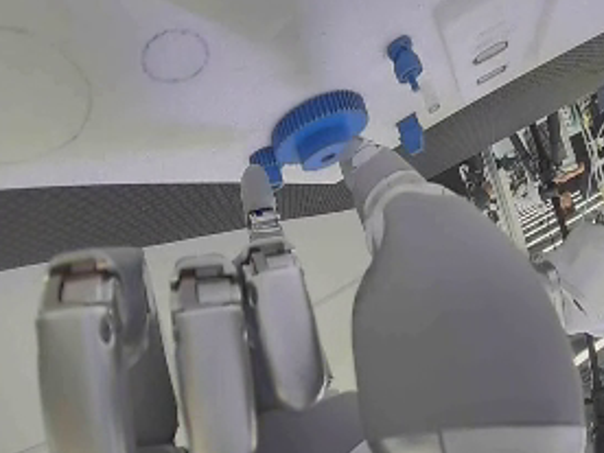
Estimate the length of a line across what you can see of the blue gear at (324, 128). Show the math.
Physical size ≈ 5.5 cm
Opposite edges: (276, 153), (364, 109)
Size in pixels = sqrt((364 - 276)^2 + (153 - 109)^2) = 98 px
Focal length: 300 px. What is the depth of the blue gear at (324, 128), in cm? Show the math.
Distance = focal length * physical size / size in pixels = 300 * 5.5 / 98 = 16.8 cm
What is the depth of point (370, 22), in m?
0.114
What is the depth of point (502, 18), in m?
0.129
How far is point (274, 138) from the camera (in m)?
0.168
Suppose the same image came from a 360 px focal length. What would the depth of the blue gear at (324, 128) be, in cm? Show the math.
Distance = focal length * physical size / size in pixels = 360 * 5.5 / 98 = 20.2 cm
